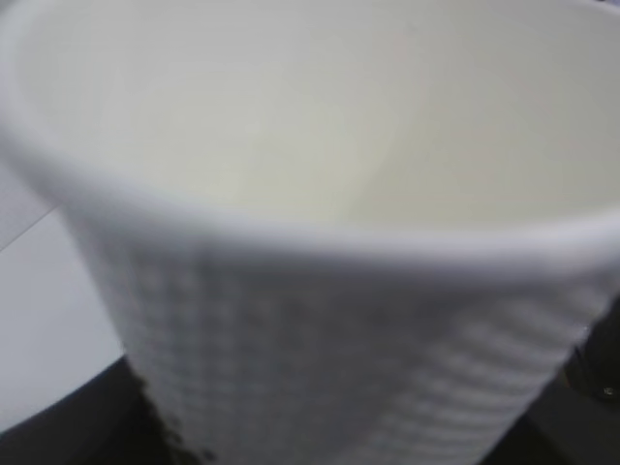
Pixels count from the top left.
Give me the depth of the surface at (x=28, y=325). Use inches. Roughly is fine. The depth is 20 in.
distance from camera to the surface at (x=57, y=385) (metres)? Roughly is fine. I'd estimate 0.45 m.
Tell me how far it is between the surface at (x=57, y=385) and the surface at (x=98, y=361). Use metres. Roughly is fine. approx 0.04 m
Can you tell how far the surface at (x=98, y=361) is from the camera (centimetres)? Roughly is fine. Roughly 47 cm from the viewpoint.
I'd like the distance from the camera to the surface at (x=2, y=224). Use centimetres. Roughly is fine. It's roughly 68 cm from the lens.
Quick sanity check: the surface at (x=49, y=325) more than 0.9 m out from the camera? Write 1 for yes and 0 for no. 0
